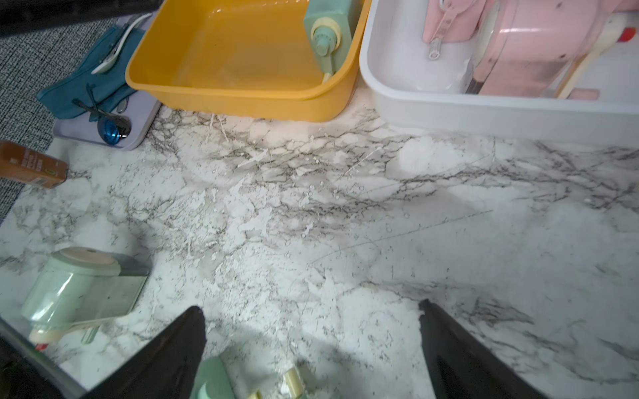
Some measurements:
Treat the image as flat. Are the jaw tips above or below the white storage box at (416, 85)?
below
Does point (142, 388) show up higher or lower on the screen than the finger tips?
lower
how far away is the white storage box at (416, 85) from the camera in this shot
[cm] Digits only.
27.8
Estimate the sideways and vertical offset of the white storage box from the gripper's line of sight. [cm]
12.8 to the right, 7.6 up
